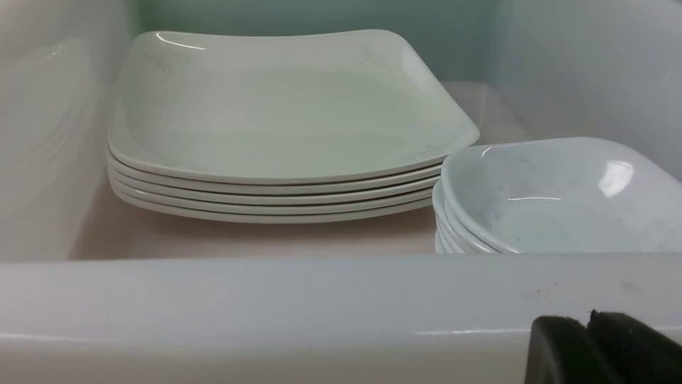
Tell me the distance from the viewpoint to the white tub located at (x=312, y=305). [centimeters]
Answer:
about 11.3 cm
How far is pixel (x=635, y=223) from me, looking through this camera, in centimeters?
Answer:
about 31.6 cm
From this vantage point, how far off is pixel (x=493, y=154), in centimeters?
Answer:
about 34.2 cm
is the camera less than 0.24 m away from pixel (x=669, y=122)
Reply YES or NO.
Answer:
NO
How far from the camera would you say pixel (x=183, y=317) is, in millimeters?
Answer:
about 110 mm
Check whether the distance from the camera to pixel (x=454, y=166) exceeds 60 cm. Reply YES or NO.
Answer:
NO
